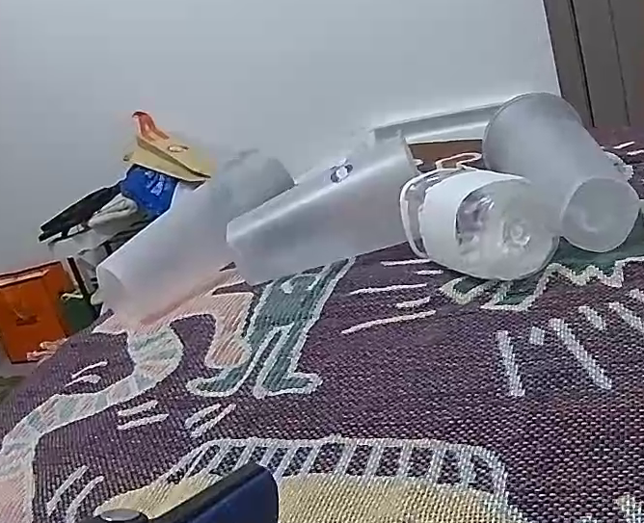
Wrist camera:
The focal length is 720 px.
### checking depth order, the spot at pixel [197, 100] or the spot at pixel [462, 488] nearer the camera?
the spot at pixel [462, 488]

### What depth would a depth sensor at the camera report for the spot at pixel [563, 384]?
32.6 cm

### Which is at less depth: the spot at pixel [541, 111] or the spot at pixel [591, 327]?
the spot at pixel [591, 327]

### Is the separation between the spot at pixel [273, 124] and the camera under 100 cm? (Y/N)
N

